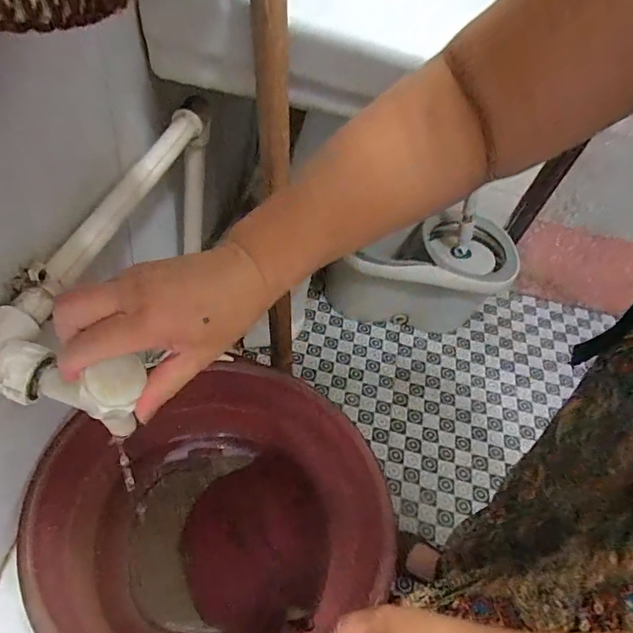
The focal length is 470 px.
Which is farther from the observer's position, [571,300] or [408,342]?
[571,300]

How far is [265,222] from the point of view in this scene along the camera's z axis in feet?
0.965

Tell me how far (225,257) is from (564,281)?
1563 mm

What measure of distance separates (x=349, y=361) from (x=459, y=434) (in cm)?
30.6

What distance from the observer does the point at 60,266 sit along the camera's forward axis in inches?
13.65

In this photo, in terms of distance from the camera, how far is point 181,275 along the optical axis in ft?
0.850

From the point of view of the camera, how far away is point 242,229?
0.952ft

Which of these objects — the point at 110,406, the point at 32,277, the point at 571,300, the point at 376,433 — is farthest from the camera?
the point at 571,300

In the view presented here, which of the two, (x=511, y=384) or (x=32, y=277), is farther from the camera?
(x=511, y=384)

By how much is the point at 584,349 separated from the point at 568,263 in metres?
1.234

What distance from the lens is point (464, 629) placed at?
0.909 ft

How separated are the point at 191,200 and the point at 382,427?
0.695m

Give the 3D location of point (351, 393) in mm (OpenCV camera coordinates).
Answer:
(77, 189, 1132)

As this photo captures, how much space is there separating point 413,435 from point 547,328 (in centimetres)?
58.0

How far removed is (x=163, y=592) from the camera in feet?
1.496

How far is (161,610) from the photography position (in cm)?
44.4

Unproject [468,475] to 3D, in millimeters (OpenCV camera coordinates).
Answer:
(329, 355, 1059)

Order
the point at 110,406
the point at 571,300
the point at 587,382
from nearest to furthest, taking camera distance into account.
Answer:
the point at 110,406 → the point at 587,382 → the point at 571,300

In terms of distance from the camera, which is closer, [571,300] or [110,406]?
[110,406]

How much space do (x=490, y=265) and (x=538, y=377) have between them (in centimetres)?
33.2

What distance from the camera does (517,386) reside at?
1.266 meters

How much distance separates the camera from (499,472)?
1072 millimetres

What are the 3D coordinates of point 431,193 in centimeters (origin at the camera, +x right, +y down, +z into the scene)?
(7.0, -7.6, 32.6)
